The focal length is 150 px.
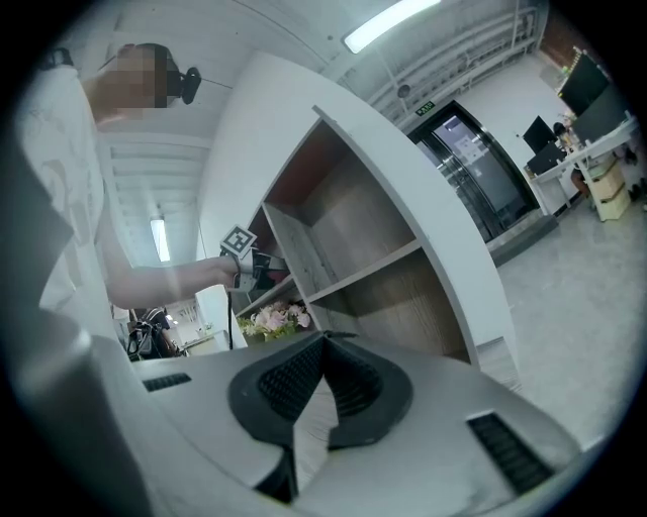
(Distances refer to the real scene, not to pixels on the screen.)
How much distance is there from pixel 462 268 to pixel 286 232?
0.409 metres

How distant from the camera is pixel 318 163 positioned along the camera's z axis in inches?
13.45

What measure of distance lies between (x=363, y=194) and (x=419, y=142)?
124.48 inches

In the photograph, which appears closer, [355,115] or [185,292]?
[185,292]

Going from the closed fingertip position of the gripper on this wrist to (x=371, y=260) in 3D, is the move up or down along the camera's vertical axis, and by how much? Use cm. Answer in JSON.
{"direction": "up", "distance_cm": 4.0}

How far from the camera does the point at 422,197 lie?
0.271 meters

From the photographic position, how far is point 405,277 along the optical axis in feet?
1.037

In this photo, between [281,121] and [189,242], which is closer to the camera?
[281,121]

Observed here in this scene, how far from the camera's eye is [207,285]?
0.298 m

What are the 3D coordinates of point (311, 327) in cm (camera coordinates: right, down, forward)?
(-4.1, 26.4, 51.9)

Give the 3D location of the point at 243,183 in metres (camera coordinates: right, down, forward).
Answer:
(-0.444, -0.398, 0.745)

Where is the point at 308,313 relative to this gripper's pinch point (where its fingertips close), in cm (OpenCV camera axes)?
(-4.2, 14.7, 39.2)

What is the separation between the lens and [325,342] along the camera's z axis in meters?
0.097

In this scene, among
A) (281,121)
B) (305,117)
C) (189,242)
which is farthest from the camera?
(189,242)

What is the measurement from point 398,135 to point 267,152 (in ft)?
1.780

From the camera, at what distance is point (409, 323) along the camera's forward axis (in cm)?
31.9

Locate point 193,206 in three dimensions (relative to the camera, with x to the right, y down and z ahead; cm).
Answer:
(-207.0, -77.3, 194.4)

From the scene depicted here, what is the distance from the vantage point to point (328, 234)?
1.406 feet

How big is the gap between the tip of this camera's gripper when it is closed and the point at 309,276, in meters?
0.263

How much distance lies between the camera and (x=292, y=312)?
495mm

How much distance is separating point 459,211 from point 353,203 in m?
0.236

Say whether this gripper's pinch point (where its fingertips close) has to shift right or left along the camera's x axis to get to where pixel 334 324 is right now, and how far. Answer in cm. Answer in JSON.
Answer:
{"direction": "right", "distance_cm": 3.3}

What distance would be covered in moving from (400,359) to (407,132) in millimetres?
3200

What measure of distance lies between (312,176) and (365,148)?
151 mm

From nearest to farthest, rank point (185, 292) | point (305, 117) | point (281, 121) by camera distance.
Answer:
point (185, 292) → point (305, 117) → point (281, 121)

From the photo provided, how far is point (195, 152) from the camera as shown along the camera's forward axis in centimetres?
128.8

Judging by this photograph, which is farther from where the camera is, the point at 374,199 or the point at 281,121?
the point at 281,121
